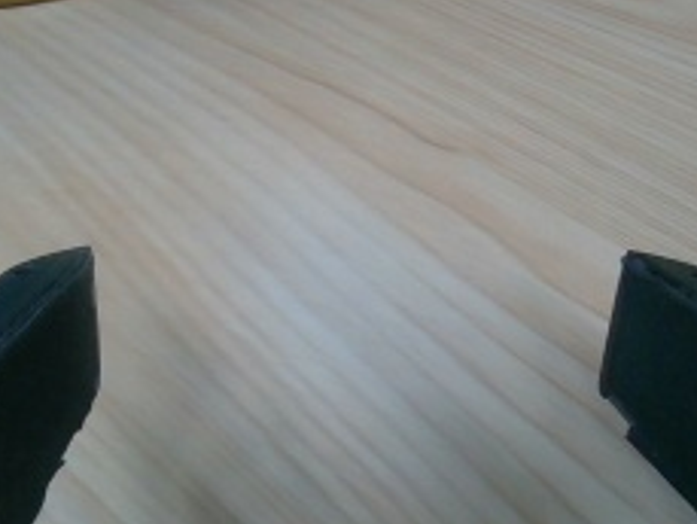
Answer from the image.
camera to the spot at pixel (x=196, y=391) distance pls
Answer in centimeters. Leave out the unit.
12.8
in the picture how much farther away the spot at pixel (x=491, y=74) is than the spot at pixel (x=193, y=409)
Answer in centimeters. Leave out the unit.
6.3
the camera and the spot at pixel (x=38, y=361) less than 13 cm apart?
yes
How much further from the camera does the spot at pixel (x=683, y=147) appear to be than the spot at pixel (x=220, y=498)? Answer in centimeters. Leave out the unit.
5.6
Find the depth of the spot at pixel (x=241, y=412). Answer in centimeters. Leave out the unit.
12.6
